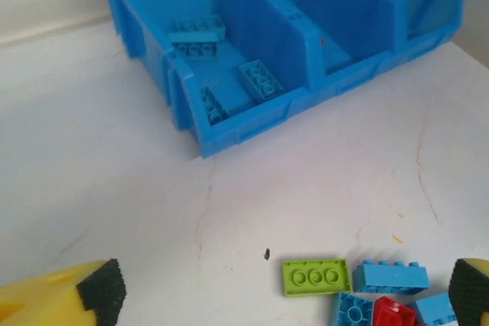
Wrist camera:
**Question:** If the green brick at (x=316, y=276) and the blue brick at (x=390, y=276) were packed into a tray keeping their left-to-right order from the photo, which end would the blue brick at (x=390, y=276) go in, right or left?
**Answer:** right

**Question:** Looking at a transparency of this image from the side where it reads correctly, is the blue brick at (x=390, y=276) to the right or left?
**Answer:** right

